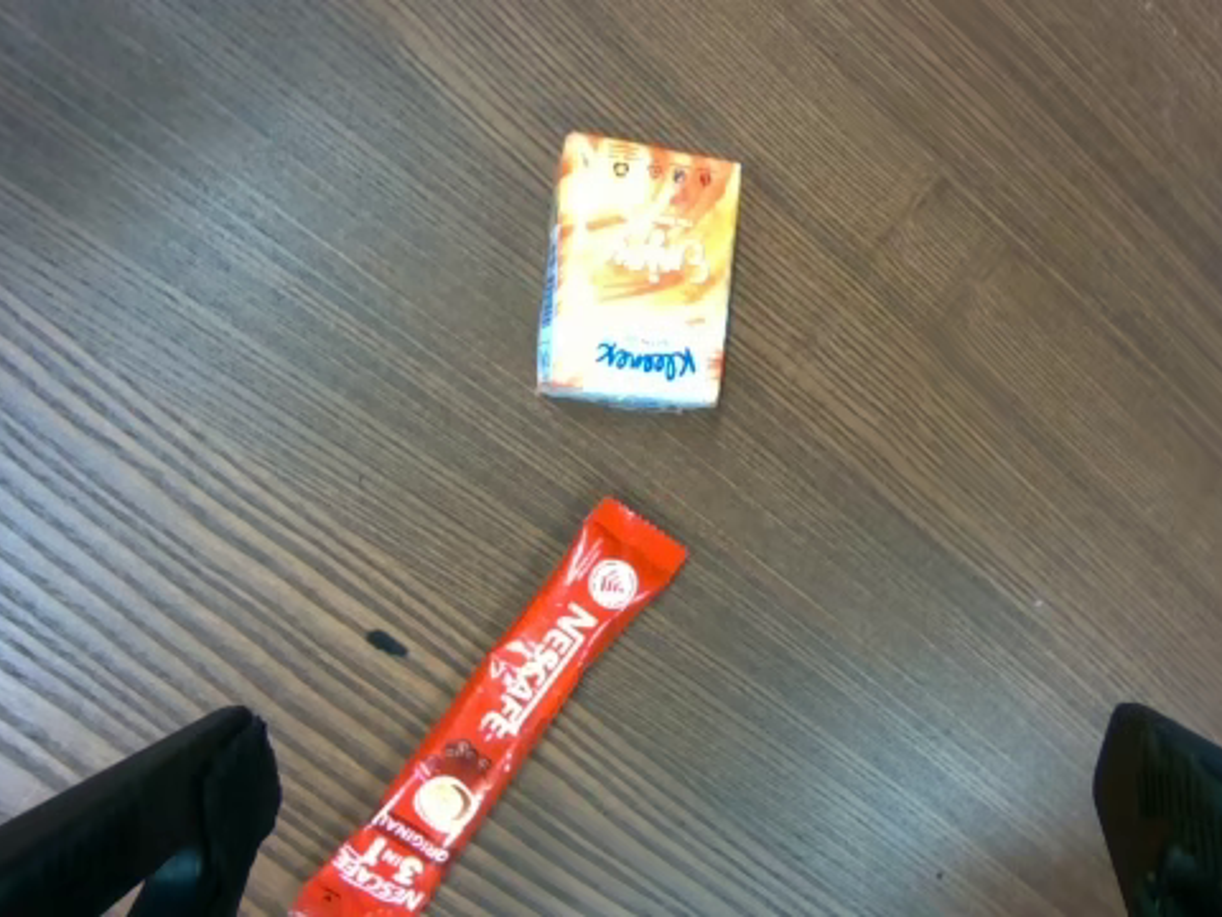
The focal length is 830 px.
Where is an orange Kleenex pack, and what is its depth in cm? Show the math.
Location: (642, 230)
Edges: (624, 407), (654, 148)
Span in the image = sqrt((654 - 624)^2 + (407 - 148)^2) = 261 px
Physical span: about 7.5 cm
Distance from the camera = focal length * physical span / span in the image = 830 * 7.5 / 261 = 23.9 cm
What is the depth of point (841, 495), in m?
0.289
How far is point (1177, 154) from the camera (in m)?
0.318
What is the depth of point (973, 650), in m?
0.305
